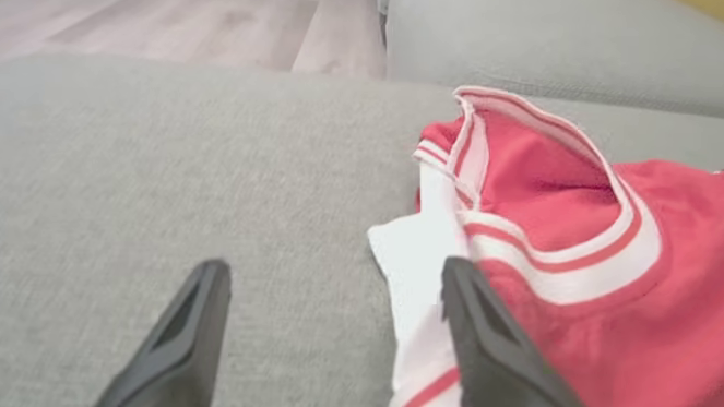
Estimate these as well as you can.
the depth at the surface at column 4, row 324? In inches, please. Its depth is about 7.2 in.
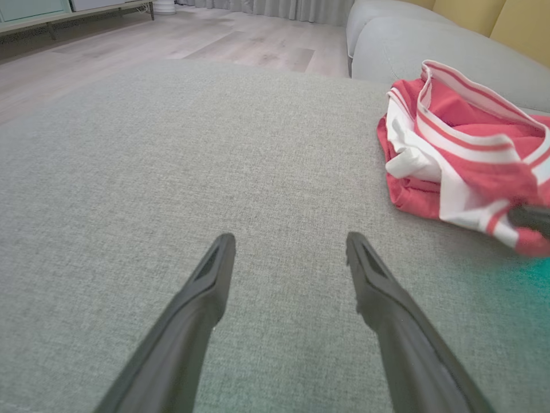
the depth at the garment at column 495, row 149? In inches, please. Its depth is about 5.9 in.
